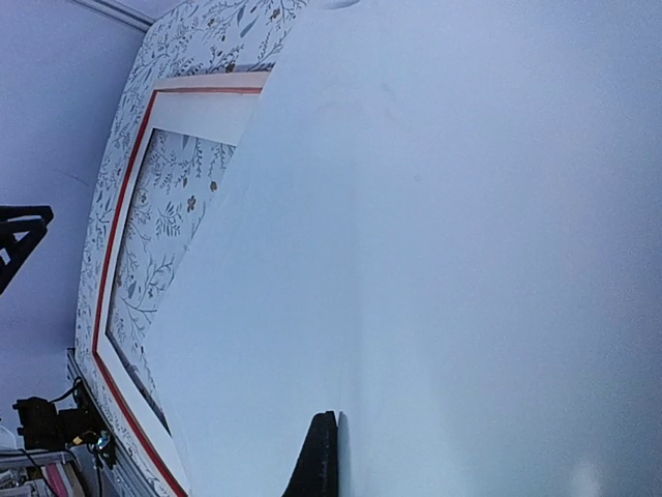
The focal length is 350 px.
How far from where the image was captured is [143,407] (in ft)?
1.19

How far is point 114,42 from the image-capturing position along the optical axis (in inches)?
21.72

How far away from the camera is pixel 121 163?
0.49m

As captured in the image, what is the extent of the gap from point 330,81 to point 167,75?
0.35 meters

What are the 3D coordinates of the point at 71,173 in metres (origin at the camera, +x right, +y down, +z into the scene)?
(-0.527, -0.147, 0.567)

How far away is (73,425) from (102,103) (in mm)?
619

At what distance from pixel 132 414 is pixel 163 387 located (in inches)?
5.33

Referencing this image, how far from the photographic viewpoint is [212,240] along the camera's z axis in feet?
0.93

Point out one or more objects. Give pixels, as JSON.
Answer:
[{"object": "sheet", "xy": [465, 207]}]

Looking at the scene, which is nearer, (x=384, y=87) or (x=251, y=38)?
(x=384, y=87)

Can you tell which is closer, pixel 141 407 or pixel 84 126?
pixel 141 407

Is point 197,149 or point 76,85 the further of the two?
point 76,85

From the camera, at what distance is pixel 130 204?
1.420 feet

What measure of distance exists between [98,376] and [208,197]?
0.41 metres

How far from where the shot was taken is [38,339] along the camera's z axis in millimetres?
555

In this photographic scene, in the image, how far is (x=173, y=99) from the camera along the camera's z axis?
1.297 ft

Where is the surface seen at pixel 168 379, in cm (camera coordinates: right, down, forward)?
(-16.5, 13.3, 31.0)

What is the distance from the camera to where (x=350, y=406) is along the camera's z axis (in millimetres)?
167
